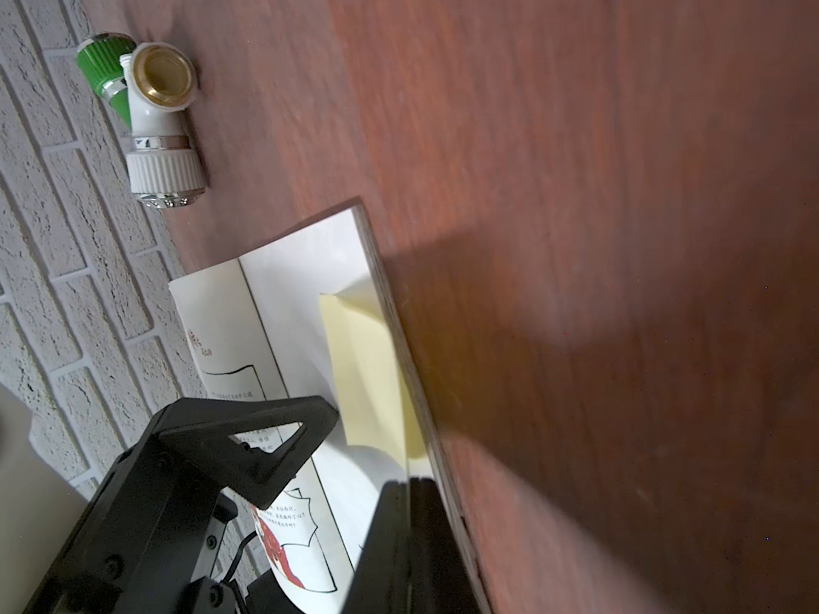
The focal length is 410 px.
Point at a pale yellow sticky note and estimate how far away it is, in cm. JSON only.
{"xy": [377, 412], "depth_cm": 13.0}
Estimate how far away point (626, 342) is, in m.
0.057
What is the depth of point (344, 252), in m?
0.115
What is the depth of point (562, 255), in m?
0.061
